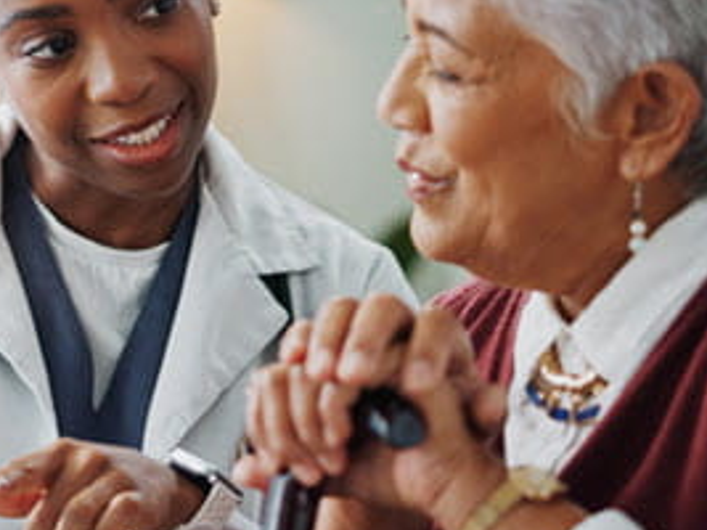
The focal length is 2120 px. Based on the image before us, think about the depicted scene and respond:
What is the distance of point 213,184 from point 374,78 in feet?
6.11

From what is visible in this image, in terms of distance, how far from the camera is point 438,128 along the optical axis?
1363 millimetres

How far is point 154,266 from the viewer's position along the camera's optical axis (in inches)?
78.2

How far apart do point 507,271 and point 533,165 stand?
78mm

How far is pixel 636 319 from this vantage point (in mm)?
1378

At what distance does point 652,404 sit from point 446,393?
170 mm

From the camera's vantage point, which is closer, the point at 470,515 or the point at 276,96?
the point at 470,515

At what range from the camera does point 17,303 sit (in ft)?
6.22

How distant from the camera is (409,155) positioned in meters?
1.40

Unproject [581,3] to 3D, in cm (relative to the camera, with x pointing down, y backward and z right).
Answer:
(-16, -129, 14)

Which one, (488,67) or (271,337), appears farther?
(271,337)

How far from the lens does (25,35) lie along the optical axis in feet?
6.07

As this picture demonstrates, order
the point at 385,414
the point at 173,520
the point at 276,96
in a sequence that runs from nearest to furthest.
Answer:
the point at 385,414
the point at 173,520
the point at 276,96

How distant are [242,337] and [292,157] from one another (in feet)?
6.56

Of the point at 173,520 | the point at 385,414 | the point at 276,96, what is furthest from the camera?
the point at 276,96

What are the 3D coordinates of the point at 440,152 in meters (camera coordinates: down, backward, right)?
(-0.07, -1.37, 0.06)

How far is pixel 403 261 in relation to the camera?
11.8 feet

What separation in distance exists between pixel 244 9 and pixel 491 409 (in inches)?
107

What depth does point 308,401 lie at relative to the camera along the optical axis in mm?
1239

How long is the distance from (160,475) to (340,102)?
229 cm

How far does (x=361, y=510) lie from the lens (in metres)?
1.41

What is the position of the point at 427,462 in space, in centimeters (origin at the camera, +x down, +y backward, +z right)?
(12, -125, 4)
